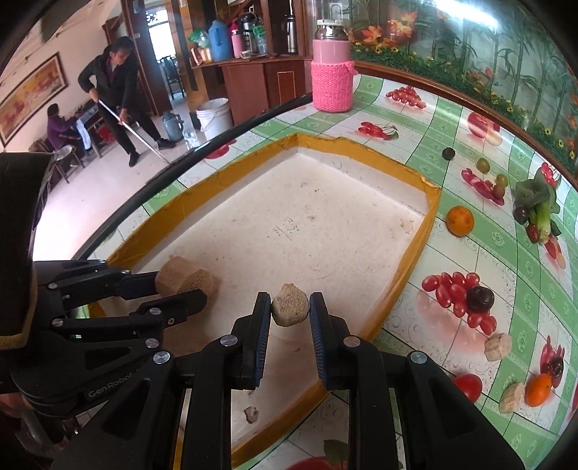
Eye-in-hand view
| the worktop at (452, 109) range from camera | 30.7 cm |
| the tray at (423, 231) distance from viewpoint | 15.2 cm |
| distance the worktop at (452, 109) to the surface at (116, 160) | 312.1 cm |
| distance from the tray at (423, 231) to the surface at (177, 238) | 22.5 cm |
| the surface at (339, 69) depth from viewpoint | 28.4 cm |
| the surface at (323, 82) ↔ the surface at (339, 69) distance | 4.1 cm |
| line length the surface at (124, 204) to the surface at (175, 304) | 21.8 cm |
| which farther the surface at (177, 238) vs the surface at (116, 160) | the surface at (116, 160) |
